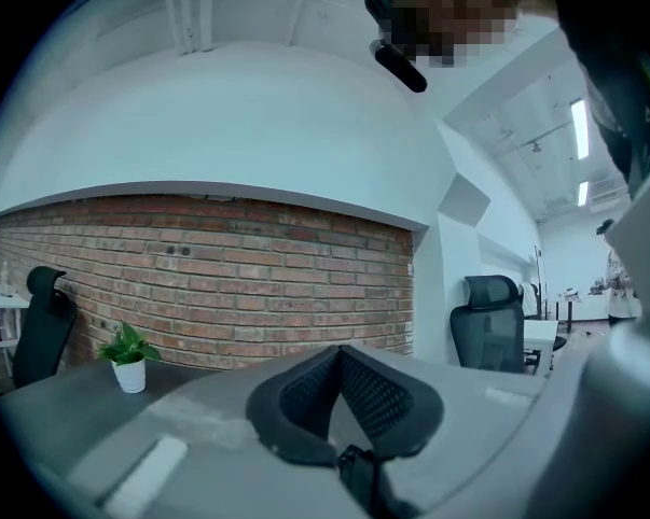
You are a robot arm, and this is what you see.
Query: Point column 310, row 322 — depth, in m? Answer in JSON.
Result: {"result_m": 0.610}
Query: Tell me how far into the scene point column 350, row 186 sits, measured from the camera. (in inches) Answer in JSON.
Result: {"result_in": 23.7}
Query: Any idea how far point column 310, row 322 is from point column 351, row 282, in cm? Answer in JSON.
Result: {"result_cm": 23.8}
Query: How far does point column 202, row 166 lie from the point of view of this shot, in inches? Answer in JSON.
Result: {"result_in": 17.7}
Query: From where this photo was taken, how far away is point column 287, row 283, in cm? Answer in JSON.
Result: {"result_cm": 61.0}
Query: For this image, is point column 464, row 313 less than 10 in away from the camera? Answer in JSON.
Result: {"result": false}
